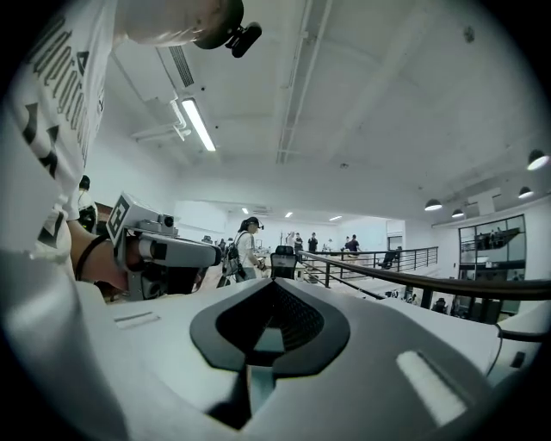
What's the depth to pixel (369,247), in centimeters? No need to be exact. It's 478 centimeters away.
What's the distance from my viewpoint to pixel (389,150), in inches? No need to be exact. It's about 100 inches away.
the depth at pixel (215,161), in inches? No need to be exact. It's about 132 inches away.
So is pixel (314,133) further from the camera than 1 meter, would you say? Yes.
